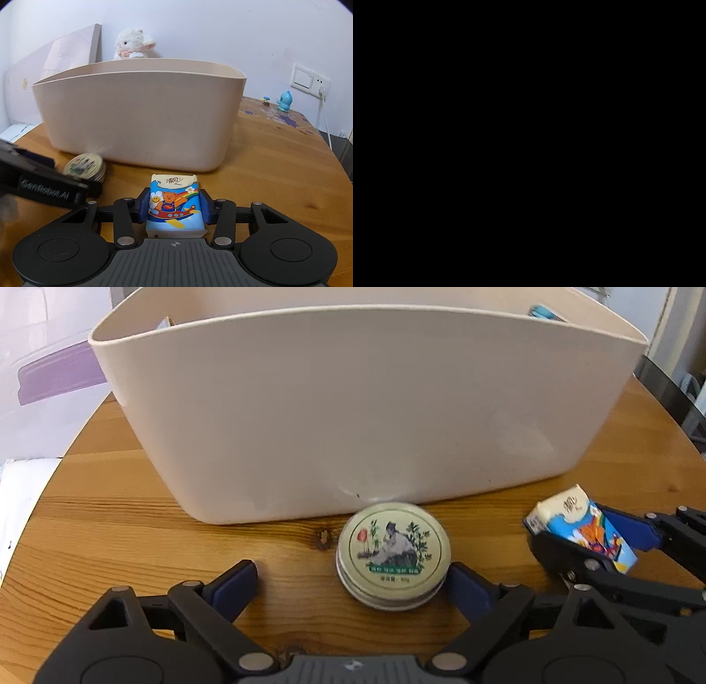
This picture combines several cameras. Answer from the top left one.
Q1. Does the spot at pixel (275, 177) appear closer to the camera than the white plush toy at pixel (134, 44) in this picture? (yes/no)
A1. yes

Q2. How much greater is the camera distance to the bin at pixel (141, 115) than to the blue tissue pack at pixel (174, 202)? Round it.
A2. 1 in

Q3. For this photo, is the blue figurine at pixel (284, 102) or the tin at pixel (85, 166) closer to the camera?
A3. the tin

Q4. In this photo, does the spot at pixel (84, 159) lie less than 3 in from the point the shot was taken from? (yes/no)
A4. no

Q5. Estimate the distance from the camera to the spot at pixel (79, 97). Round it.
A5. 6 in

